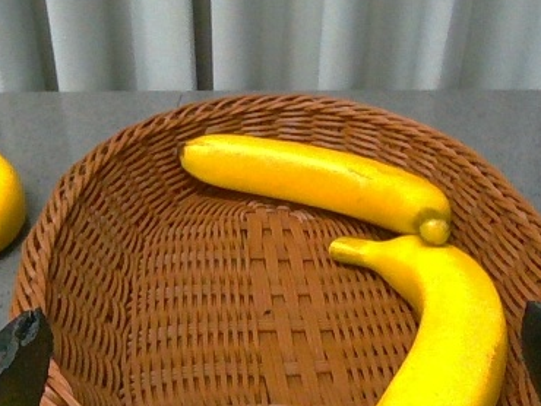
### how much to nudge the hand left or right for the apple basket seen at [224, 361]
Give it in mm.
Something like 6 millimeters left.

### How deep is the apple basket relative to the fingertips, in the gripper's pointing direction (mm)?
It's 128 millimeters.

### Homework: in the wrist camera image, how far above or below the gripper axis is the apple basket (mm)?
Should be 145 millimeters down.

